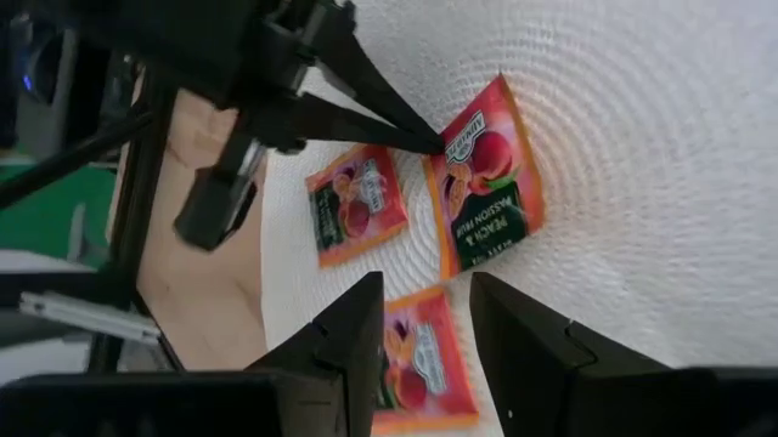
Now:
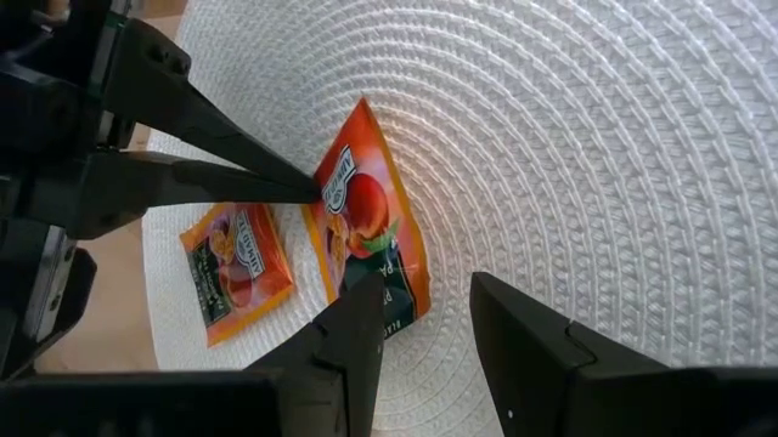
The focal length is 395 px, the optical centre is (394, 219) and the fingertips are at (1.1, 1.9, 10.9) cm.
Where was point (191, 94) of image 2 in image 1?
[363, 56]
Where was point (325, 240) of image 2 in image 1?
[443, 186]
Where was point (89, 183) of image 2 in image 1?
[296, 114]
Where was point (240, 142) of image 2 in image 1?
[393, 98]
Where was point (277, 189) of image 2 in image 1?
[415, 140]
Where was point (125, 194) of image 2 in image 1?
[312, 127]
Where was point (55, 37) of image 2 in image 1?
[291, 7]
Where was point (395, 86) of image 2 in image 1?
[524, 70]
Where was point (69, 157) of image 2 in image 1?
[284, 94]
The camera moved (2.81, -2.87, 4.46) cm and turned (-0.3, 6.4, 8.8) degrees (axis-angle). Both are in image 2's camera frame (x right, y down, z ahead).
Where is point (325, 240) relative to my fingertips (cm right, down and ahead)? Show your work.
Match in image 1: (443, 186)
Lens distortion: small
Corrected for the turn = (443, 186) rotated by (0.3, -6.4, -8.8) degrees = (393, 180)
Disparity in x = 393 − 325 = 68 px
Pixels from centre = 393 − 394 = -1 px
Depth = (focal length × move right − pixels from centre × move ahead) / disparity = (395 × 2.81 − (-1) × 4.46) / 68 = (1109.95 − (-4.46)) / 68 = 1114.41 / 68 = 16.4 cm
Right of the camera = (x − centre x) × depth / focal length = (325 − 394) × 16.4 / 395 = -2.9 cm
Down from the camera = (y − centre y) × depth / focal length = (240 − 219) × 16.4 / 395 = 0.9 cm
Offset = (right, down, depth) − fingertips = (-2.9, 0.9, 16.4) − (1.1, 1.9, 10.9) = (-4.0, -1.0, 5.5) cm
Would the fingertips close on that exact spot? no
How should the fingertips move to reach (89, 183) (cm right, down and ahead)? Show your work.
Match in image 1: (296, 114)
Lens distortion: small
Corrected for the turn = (296, 114) rotated by (0.3, -6.4, -8.8) degrees = (232, 128)
Disparity in x = 232 − 89 = 143 px
Pixels from centre = 232 − 394 = -162 px
Depth = (focal length × move right − pixels from centre × move ahead) / disparity = (395 × 2.81 − (-162) × 4.46) / 143 = (1109.95 − (-722.52)) / 143 = 1832.47 / 143 = 12.8 cm
Right of the camera ≈ -10.1 cm
Down from the camera ≈ -1.2 cm
Offset = (right, down, depth) − fingertips = (-10.1, -1.2, 12.8) − (1.1, 1.9, 10.9) = (-11.2, -3.1, 1.9) cm
Would the fingertips close on that exact spot? no
